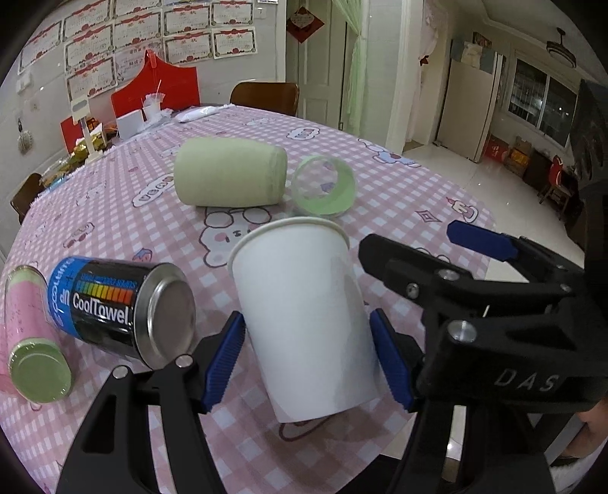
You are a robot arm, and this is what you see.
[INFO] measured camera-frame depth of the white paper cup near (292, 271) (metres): 0.099
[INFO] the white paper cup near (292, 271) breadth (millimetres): 55
